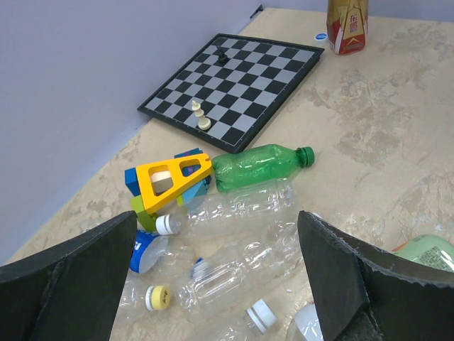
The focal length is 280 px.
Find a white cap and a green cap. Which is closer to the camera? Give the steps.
White cap: at (260, 314), depth: about 31.1 cm
Green cap: at (306, 155), depth: about 43.5 cm
Comparison: 31.1 < 43.5
Closer to the camera: white cap
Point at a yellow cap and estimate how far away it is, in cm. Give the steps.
Pixel: (158, 295)
Endpoints: (146, 298), (170, 298)
Span in the image = 170 - 146 = 24 px
True span: about 3.2 cm
Depth = focal length * true span / span in the image = 280 * 3.2 / 24 = 37.3 cm
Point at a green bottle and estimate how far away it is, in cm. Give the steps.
Pixel: (248, 167)
Endpoints: (214, 175), (312, 151)
Span in the image = sqrt((312 - 214)^2 + (175 - 151)^2) = 101 px
True span: about 15.8 cm
Depth = focal length * true span / span in the image = 280 * 15.8 / 101 = 43.8 cm
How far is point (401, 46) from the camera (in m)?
0.550
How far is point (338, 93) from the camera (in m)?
0.527
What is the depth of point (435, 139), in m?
0.417
